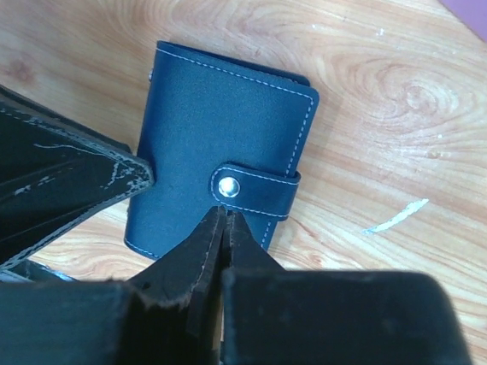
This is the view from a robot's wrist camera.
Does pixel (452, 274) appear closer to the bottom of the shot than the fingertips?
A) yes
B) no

A)

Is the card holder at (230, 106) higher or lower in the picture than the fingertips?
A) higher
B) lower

A)

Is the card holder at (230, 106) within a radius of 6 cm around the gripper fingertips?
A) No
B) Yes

B)

